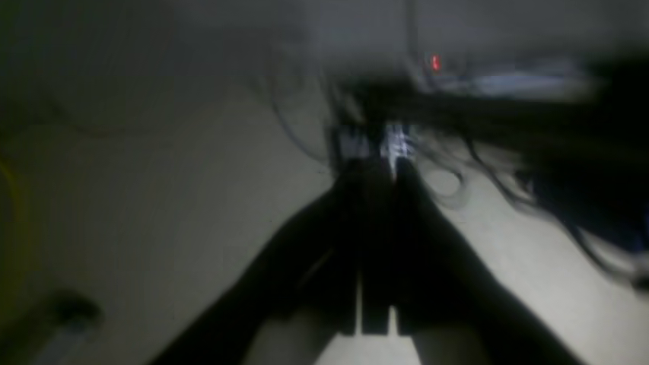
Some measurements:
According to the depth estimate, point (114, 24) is 115 mm from the camera.
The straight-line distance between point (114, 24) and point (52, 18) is 14 mm.
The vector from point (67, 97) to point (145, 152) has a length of 22 mm.
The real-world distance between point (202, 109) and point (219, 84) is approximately 8 mm.
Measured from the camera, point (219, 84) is 123 mm away.
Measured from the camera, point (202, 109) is 123 mm away.
